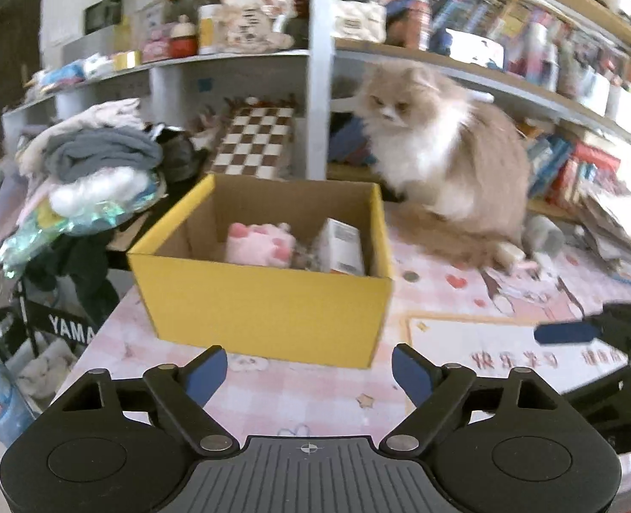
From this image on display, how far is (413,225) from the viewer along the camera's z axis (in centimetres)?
52.8

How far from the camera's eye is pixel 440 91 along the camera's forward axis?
15.84 inches

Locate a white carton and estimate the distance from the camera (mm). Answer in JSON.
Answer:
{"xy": [342, 245], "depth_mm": 362}

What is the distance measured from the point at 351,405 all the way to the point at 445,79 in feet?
1.50

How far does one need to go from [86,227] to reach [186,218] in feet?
0.53

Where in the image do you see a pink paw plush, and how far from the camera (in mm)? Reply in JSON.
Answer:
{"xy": [261, 244], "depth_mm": 368}

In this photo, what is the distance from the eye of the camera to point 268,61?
791 mm

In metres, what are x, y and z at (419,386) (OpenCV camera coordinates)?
(0.038, 0.047, 0.104)

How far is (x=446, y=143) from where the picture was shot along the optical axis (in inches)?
17.46

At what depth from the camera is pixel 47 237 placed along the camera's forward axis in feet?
1.27

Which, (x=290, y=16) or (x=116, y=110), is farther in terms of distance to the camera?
(x=290, y=16)

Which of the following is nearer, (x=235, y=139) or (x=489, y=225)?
(x=489, y=225)

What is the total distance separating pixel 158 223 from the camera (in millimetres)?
305

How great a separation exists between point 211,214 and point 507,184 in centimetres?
46.7

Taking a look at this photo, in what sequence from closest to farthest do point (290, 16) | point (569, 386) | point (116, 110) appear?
1. point (569, 386)
2. point (116, 110)
3. point (290, 16)

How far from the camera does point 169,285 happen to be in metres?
0.27

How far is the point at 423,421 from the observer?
65 mm

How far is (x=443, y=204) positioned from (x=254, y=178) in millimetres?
293

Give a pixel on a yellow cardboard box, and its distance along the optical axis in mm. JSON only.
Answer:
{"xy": [263, 307], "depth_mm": 273}

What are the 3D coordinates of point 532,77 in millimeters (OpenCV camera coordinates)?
(484, -406, 502)

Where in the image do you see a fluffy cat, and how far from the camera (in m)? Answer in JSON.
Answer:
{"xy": [442, 166], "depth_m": 0.465}

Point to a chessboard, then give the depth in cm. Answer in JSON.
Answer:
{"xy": [259, 143], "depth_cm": 60.9}
